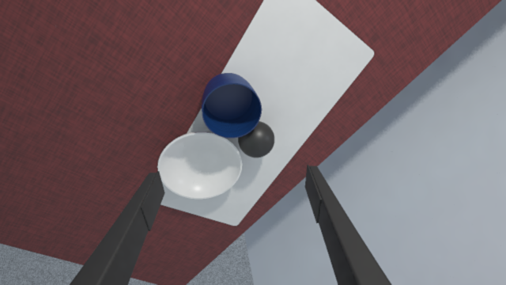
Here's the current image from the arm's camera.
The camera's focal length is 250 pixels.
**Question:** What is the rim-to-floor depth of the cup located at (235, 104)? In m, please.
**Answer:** About 0.058 m.

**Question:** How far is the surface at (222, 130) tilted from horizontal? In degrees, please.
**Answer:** About 88 degrees.

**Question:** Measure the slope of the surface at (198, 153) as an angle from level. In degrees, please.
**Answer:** About 0 degrees.

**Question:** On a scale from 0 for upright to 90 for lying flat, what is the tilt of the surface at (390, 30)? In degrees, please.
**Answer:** About 90 degrees.

